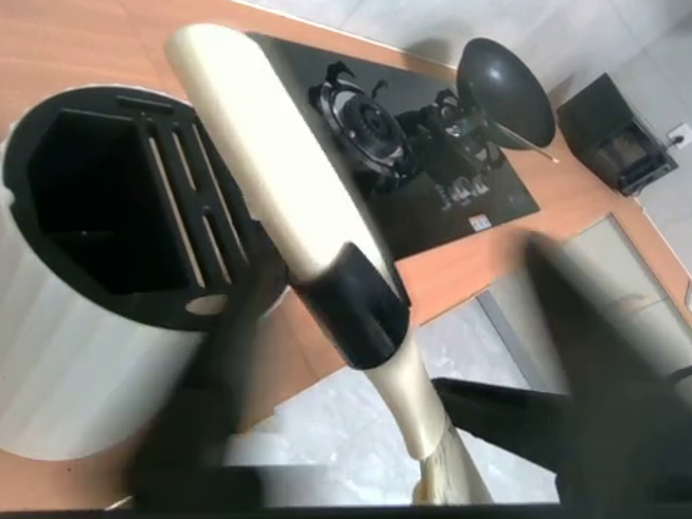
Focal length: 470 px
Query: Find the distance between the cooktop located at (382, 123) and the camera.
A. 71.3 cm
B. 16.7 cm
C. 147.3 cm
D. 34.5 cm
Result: A. 71.3 cm
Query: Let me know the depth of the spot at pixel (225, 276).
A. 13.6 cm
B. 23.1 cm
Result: B. 23.1 cm
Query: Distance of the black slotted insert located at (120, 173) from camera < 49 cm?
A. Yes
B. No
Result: A. Yes
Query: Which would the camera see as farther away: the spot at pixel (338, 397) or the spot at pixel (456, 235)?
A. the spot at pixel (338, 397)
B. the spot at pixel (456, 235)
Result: A. the spot at pixel (338, 397)
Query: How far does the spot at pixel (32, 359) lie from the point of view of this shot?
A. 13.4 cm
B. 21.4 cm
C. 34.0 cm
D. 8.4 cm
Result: B. 21.4 cm
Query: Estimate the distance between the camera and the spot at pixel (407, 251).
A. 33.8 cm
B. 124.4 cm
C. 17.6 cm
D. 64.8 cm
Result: D. 64.8 cm
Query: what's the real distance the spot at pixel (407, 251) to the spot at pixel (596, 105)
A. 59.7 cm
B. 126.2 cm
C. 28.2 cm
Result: B. 126.2 cm
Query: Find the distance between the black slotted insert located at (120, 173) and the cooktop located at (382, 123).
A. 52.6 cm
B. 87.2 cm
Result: A. 52.6 cm
